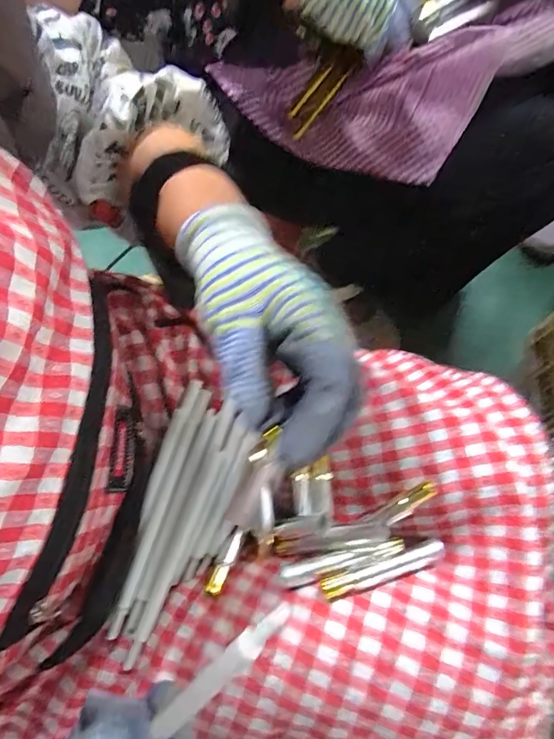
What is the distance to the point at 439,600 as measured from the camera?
0.270 m

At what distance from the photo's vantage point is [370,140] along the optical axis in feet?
1.306

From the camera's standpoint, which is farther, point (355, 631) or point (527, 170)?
point (527, 170)

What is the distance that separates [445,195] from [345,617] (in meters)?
0.409

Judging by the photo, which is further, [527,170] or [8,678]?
[527,170]

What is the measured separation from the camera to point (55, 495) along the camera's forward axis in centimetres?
20.1

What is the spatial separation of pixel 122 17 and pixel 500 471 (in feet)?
1.472

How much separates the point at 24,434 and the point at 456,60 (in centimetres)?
41.7

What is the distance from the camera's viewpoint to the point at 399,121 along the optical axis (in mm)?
378

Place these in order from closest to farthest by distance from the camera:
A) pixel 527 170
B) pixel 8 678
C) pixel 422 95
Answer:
pixel 8 678 → pixel 422 95 → pixel 527 170

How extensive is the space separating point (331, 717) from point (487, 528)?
0.155m

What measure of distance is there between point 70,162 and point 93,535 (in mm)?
244

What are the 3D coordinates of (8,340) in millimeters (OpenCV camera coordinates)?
(-111, -12, 170)

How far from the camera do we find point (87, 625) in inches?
10.39

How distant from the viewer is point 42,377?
20.0 centimetres

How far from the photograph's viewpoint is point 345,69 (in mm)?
407

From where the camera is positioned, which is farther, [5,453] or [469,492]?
[469,492]

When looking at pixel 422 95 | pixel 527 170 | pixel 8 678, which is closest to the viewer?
pixel 8 678

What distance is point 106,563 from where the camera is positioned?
0.916ft

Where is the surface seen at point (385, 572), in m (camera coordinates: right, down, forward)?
(0.074, 0.138, 0.281)

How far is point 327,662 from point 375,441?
14.2 cm

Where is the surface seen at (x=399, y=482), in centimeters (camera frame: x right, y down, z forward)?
(8.6, 8.0, 29.2)

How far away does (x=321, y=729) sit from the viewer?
25.5cm
